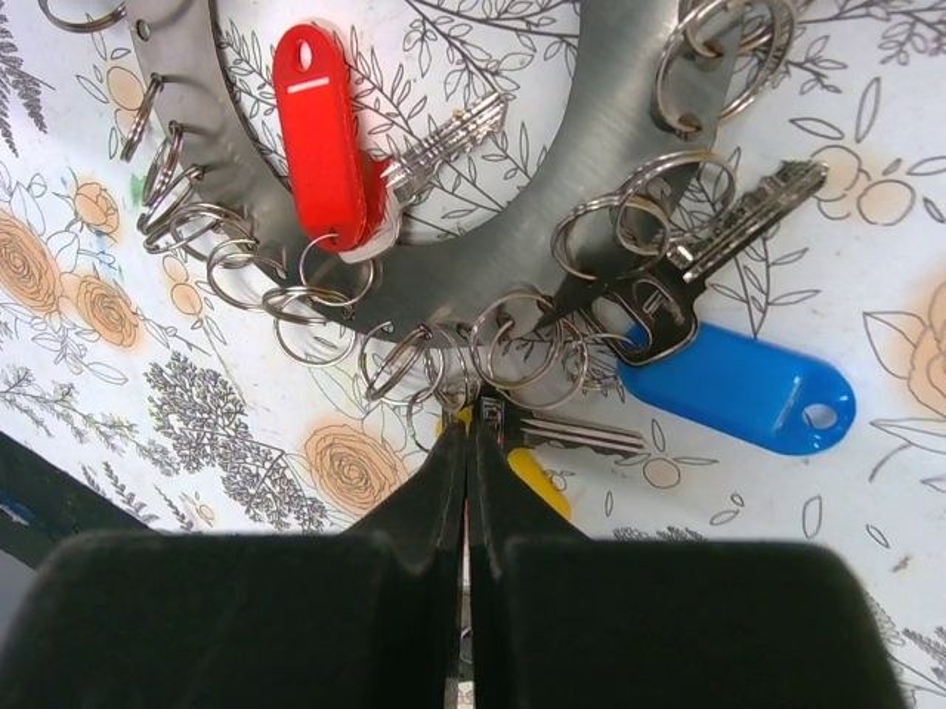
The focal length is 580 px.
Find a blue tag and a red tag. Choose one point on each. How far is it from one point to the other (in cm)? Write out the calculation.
Blue tag: pixel (773, 398), depth ~ 12.1 cm
Red tag: pixel (311, 77), depth ~ 12.6 cm
Offset in the image plane ~ 12.1 cm
Depth offset = 12.6 - 12.1 = 0.5 cm
Straight-line distance = sqrt(offset in the image plane**2 + depth offset**2) = sqrt(12.1**2 + 0.5**2) = 12.1 cm
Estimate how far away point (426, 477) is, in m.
0.103
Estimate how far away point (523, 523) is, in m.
0.083
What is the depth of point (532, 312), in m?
0.132
